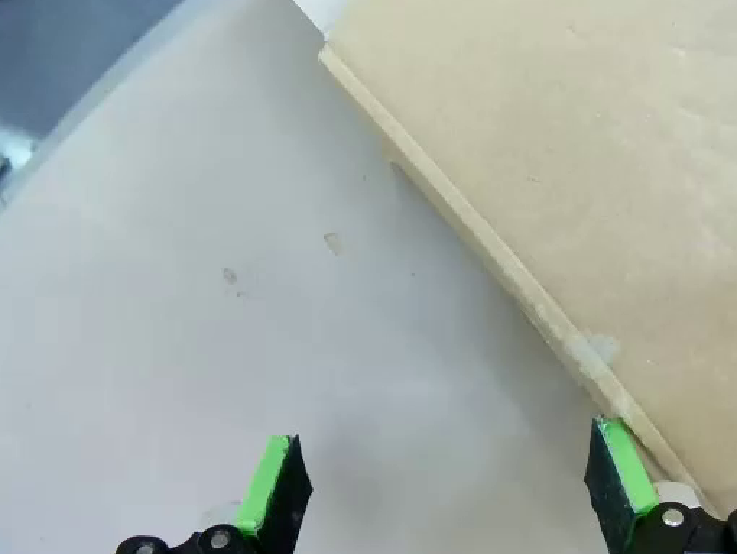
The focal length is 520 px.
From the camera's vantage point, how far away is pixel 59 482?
0.291 m

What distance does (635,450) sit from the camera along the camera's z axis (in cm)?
11.9

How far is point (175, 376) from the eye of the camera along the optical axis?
0.901 feet

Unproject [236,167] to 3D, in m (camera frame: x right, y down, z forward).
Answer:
(-0.074, -0.061, 0.282)

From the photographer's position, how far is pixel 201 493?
0.262 meters

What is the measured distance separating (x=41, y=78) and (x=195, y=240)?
5.949 feet

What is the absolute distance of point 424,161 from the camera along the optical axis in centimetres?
14.5

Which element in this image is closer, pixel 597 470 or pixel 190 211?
pixel 597 470

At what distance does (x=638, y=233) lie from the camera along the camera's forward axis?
0.360 feet

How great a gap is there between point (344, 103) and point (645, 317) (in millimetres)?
204

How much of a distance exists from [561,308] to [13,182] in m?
1.909

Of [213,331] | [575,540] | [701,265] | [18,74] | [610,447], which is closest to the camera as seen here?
[701,265]

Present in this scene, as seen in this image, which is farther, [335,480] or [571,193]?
[335,480]

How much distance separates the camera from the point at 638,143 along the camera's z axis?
0.104 meters

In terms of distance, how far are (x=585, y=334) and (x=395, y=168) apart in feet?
0.511

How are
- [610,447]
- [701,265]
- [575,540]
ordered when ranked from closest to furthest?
1. [701,265]
2. [610,447]
3. [575,540]

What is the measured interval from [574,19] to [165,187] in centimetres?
25.3

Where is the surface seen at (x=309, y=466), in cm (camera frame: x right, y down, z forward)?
(-3.0, 9.4, 24.9)

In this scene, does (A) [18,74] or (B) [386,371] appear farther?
(A) [18,74]

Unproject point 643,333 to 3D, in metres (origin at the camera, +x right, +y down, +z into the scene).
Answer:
(0.066, 0.014, 0.115)

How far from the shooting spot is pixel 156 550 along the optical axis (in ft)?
0.303

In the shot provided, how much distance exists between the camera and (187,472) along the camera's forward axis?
0.266 metres

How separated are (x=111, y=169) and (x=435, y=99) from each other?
0.253m
